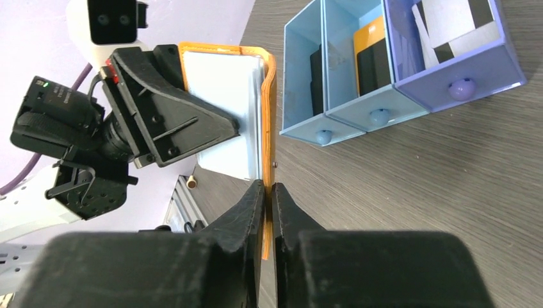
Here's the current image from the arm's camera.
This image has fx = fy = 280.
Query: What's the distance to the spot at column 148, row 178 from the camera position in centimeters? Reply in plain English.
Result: Seen from the camera, the spot at column 148, row 178 lies at a depth of 76.6 cm.
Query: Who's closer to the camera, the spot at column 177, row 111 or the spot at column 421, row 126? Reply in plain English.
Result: Comparing the spot at column 177, row 111 and the spot at column 421, row 126, the smaller distance from the camera belongs to the spot at column 177, row 111.
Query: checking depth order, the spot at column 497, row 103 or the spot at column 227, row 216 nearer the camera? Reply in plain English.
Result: In the depth comparison of the spot at column 497, row 103 and the spot at column 227, row 216, the closer one is the spot at column 227, row 216.
